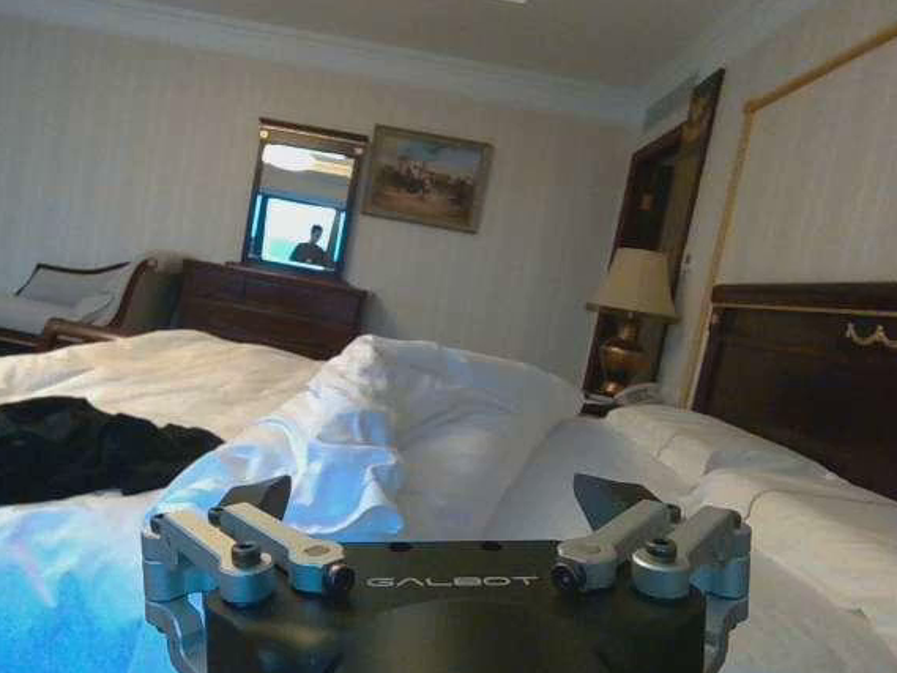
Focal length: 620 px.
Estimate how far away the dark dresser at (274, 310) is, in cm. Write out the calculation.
Actual size ~ 112.1 cm
Edge pixels: (181, 295), (358, 324)
Size in the image = sqrt((358 - 181)**2 + (324 - 295)**2) = 179 px
Depth = focal length * actual size / size in the image = 620 * 112.1 / 179 = 388.3 cm
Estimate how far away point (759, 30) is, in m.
2.72
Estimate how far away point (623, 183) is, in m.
4.20
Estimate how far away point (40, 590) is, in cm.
68.3
